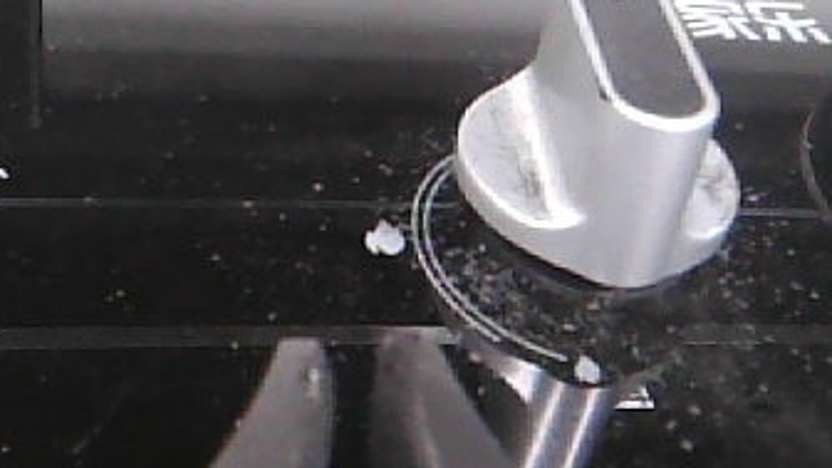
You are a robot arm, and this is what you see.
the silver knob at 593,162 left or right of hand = right
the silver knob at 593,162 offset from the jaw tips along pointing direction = 5.7 cm
